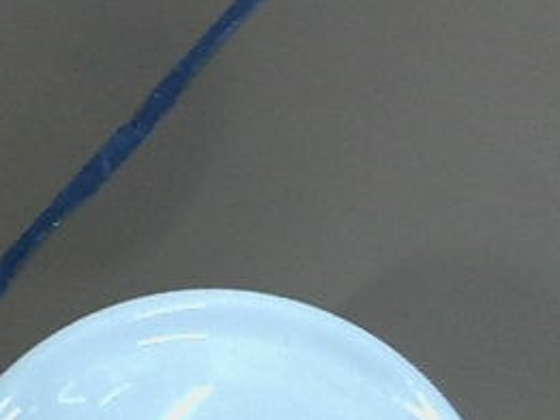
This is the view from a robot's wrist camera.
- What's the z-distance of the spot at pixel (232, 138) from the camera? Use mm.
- about 355 mm
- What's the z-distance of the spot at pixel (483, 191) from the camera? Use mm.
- about 368 mm
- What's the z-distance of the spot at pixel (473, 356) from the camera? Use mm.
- about 364 mm
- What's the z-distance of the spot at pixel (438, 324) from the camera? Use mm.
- about 363 mm
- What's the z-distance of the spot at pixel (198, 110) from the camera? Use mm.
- about 353 mm
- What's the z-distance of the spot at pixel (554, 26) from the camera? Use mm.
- about 376 mm
